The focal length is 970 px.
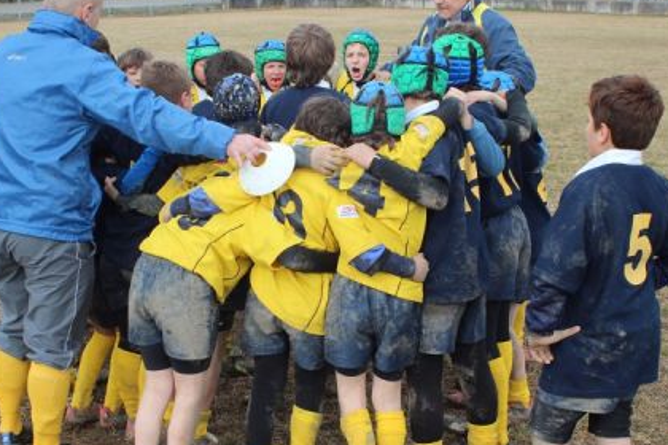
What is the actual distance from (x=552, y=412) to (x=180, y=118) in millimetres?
1909

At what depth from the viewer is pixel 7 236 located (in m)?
4.26

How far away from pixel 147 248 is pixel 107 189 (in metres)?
0.62

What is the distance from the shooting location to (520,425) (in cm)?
503

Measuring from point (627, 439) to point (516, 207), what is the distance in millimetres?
1307

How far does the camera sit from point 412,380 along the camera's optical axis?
13.9 feet

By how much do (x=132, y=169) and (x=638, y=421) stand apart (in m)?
2.90

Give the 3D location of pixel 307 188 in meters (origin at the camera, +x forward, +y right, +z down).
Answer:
(3.97, -0.11, -0.14)

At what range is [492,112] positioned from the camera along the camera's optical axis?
176 inches

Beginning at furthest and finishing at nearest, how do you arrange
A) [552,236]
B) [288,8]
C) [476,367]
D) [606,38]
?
[288,8], [606,38], [476,367], [552,236]

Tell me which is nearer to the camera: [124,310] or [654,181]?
[654,181]

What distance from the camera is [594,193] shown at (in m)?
3.51

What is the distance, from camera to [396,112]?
12.8ft

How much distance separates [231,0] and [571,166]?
41529 millimetres

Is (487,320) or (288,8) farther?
(288,8)

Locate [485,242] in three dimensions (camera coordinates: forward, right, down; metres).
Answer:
(4.46, 0.70, 0.09)

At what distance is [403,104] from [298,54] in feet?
3.42

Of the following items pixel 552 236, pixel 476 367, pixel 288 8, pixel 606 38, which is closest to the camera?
pixel 552 236

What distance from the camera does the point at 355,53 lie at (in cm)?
601

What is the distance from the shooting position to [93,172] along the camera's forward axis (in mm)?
4608

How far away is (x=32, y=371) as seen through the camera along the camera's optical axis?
4.38 m

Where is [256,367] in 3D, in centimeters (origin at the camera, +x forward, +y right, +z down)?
(427, -34, 64)

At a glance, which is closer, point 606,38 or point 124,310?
point 124,310
